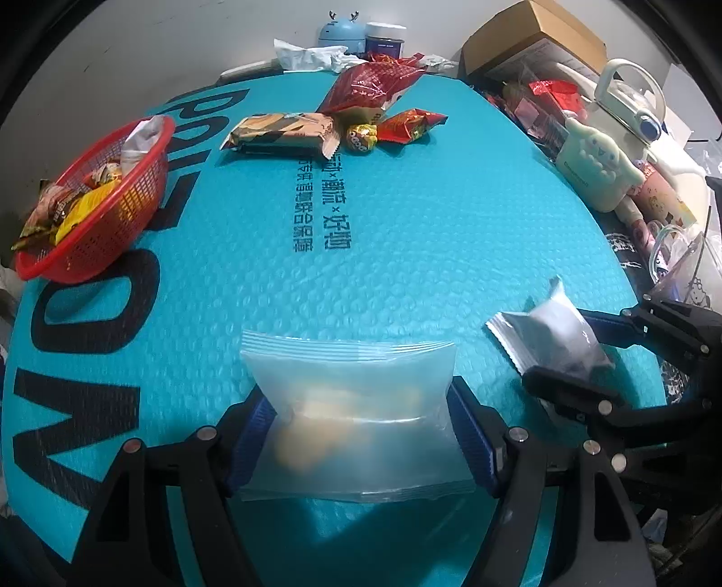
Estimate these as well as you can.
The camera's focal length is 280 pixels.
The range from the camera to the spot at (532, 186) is 20.6 cm.
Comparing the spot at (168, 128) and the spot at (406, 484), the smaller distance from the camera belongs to the spot at (406, 484).
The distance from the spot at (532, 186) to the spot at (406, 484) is 25.9 cm.
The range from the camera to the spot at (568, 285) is 15.7 cm.
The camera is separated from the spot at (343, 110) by 19.2 cm.
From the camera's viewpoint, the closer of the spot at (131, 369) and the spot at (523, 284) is the spot at (131, 369).
